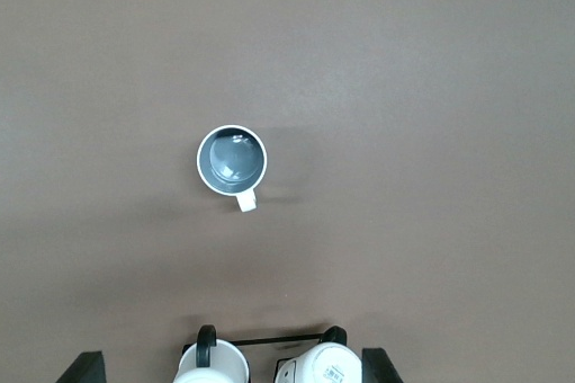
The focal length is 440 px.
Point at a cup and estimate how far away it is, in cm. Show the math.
Location: (231, 154)
Opposite edges: (197, 157), (264, 174)
Span in the image = √((264 - 197)² + (174 - 157)²) = 69 px
Actual span ≈ 8.8 cm
Depth = focal length × actual span / span in the image = 440 × 8.8 / 69 = 56.1 cm
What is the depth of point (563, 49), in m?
0.576
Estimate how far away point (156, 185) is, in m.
0.609
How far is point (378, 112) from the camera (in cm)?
59.1
